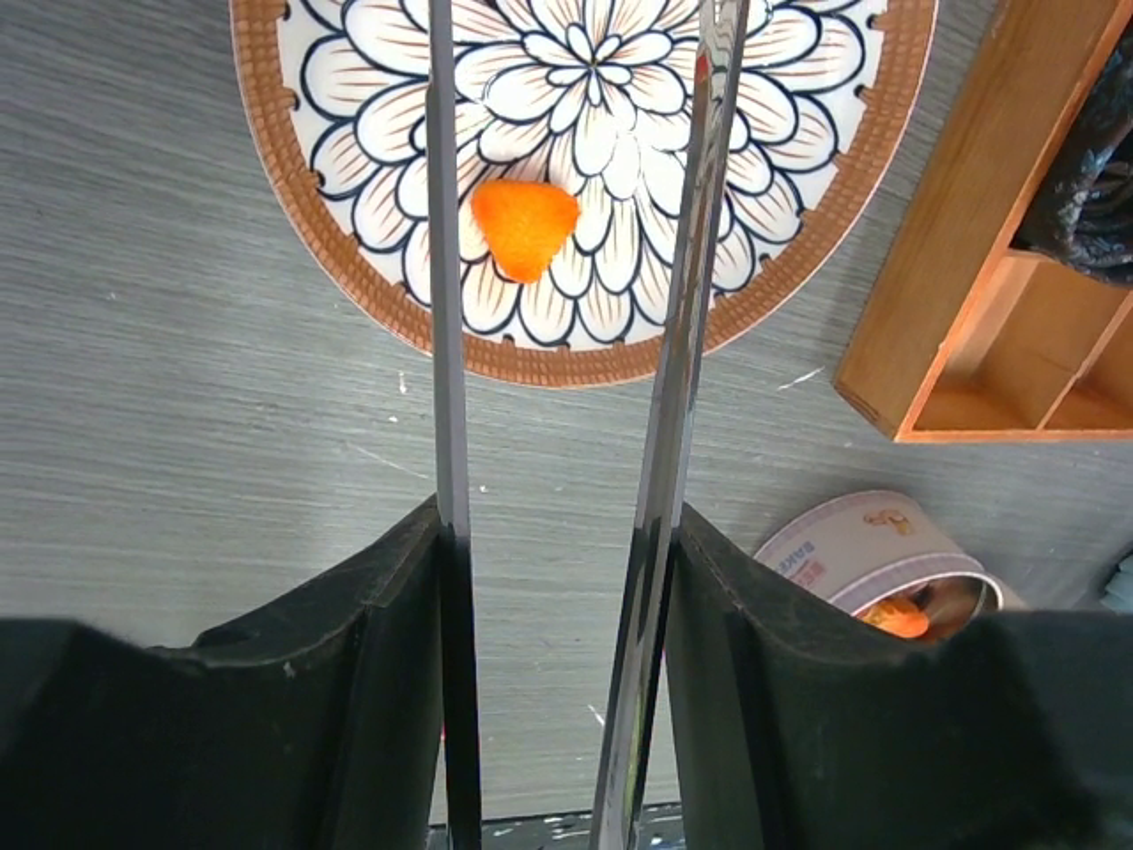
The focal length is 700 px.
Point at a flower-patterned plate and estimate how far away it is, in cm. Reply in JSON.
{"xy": [572, 87], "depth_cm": 22.4}
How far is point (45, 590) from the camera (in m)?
0.28
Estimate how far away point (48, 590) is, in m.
0.28
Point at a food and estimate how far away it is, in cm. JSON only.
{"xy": [524, 220], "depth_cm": 22.6}
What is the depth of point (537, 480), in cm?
32.4
